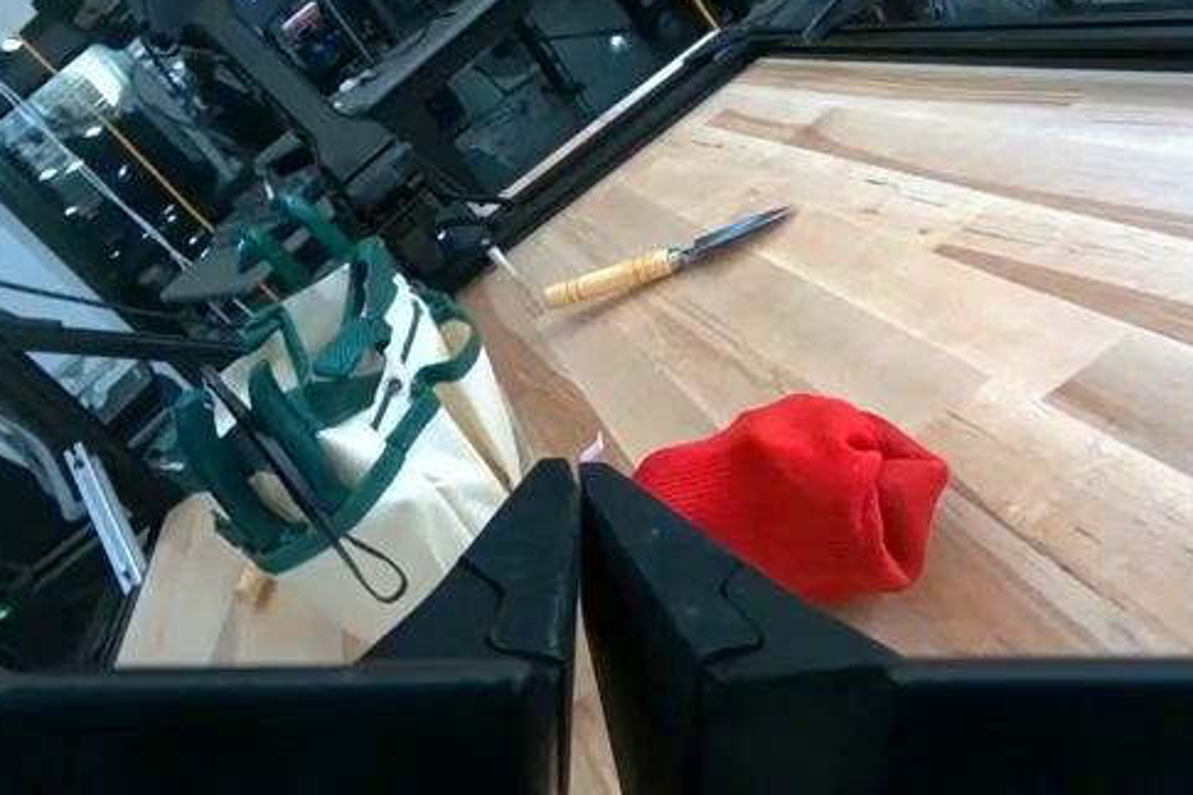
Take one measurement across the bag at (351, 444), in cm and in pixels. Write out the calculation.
True span ≈ 14.6 cm
Opposite edges: (247, 549), (471, 325)
Apparent span = √((471 − 247)² + (549 − 325)²) = 317 px
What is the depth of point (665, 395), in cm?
43.2
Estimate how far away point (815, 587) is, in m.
0.25
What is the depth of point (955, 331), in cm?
33.9
